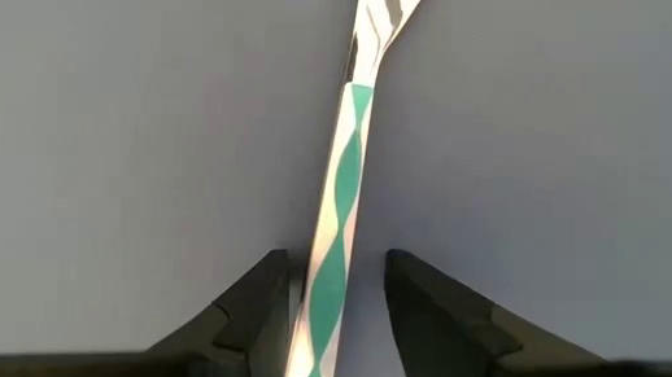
The estimated depth of the point at (241, 114) from the camera is 4 in.
The silver utensil at pixel (340, 228) lies at roughly 4 in from the camera.
The distance between the lens and the point at (544, 5) is 4 in.
